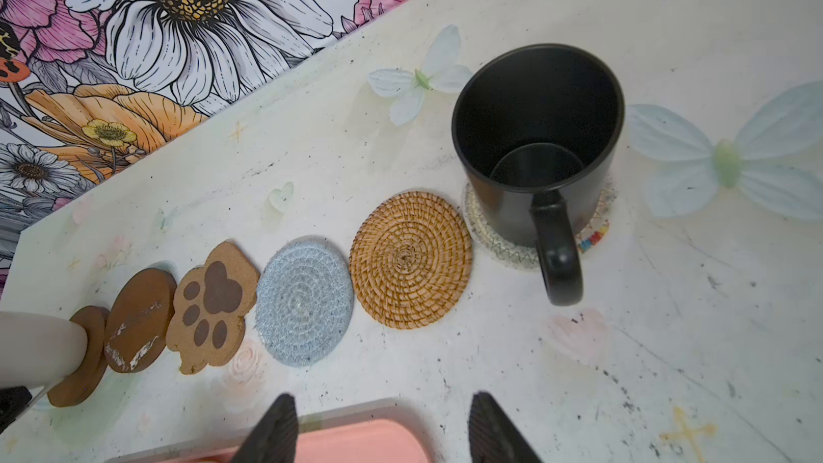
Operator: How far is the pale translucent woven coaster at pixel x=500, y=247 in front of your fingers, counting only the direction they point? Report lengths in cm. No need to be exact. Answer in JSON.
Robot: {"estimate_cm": 15}
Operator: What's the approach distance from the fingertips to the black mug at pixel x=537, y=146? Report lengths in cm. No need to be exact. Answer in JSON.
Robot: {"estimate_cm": 18}
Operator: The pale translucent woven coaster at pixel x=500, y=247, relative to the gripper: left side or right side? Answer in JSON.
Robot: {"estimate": "right"}
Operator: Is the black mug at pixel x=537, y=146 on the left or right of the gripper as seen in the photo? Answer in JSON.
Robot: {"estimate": "right"}
